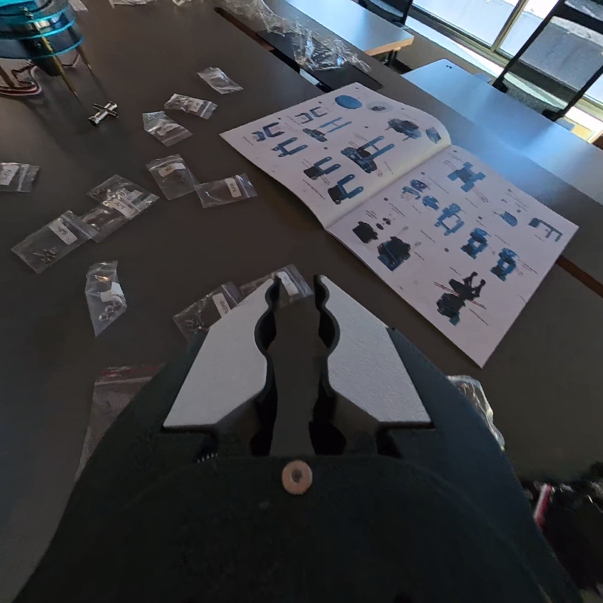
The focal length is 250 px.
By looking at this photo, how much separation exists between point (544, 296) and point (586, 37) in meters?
2.163

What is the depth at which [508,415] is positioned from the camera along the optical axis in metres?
0.221

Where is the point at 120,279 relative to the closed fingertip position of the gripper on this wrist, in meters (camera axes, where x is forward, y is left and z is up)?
(0.081, 0.166, 0.007)

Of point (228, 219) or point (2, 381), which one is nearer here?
point (2, 381)

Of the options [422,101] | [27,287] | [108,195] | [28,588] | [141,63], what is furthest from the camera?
[422,101]

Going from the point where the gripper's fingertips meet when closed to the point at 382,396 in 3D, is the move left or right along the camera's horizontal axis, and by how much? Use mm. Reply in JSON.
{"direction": "right", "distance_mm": 24}

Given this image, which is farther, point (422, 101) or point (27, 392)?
point (422, 101)

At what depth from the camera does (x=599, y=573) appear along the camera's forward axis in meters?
0.145

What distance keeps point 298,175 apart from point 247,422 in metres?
0.305

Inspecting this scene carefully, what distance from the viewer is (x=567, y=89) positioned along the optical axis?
1.452 m

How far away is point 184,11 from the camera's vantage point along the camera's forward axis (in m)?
0.486

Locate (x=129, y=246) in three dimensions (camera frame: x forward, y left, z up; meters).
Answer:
(0.249, 0.169, 0.054)

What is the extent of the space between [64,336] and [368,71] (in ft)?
2.009

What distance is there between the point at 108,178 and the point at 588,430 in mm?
536

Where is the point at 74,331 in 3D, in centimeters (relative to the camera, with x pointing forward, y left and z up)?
(20.9, 18.7, -2.4)

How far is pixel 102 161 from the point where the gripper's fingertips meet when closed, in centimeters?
30.9

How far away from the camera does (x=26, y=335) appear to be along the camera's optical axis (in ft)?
0.666

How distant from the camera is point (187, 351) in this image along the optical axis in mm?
85

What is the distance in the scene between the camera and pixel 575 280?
301mm

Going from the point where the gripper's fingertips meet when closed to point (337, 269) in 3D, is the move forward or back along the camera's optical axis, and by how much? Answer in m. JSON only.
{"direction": "forward", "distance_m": 0.115}

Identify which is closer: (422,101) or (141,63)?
(141,63)

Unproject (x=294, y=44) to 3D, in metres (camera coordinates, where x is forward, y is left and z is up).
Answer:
(0.461, 0.013, 0.469)

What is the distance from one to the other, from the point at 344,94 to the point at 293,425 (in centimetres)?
50.3

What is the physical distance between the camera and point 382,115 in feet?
1.281

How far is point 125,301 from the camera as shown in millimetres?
224

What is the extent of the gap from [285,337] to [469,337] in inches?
7.15

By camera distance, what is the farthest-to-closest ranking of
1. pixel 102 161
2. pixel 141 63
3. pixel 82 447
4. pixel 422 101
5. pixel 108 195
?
pixel 422 101 → pixel 141 63 → pixel 102 161 → pixel 108 195 → pixel 82 447
